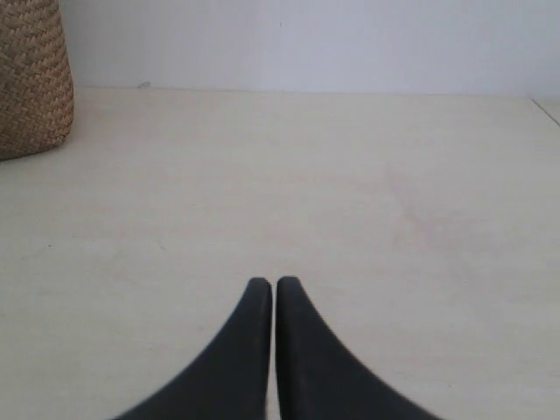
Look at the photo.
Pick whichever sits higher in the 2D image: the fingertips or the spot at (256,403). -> The fingertips.
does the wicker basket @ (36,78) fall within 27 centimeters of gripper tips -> No.
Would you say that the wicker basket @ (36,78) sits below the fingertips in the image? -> No.
